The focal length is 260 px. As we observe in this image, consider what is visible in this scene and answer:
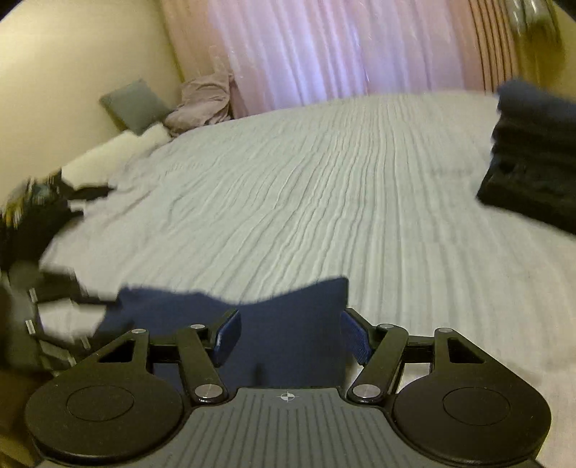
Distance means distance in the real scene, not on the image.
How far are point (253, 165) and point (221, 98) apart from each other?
1.332 metres

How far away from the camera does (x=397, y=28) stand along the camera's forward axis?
121.3 centimetres

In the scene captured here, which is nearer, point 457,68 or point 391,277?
point 391,277

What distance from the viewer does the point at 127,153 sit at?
133.6 cm

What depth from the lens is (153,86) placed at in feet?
5.178

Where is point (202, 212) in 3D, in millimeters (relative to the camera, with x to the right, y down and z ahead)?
(-182, -74, 580)

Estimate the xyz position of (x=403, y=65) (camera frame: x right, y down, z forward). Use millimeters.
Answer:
(772, -1187, 1381)

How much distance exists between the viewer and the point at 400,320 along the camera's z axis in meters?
0.256

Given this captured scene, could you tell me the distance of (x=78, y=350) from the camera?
0.251 m

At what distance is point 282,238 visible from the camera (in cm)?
42.9

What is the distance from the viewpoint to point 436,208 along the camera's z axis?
38.5cm

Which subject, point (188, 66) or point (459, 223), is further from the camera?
point (188, 66)

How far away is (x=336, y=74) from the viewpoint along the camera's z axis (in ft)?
5.160

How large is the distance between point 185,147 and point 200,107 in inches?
25.75

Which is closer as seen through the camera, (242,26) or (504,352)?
(504,352)

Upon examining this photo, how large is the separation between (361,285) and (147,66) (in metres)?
2.103

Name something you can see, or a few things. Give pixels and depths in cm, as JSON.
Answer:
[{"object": "crumpled pink cloth", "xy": [205, 104], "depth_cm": 165.5}, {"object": "grey pillow", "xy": [137, 104], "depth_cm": 139.5}]

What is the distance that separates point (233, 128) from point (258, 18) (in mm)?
1004
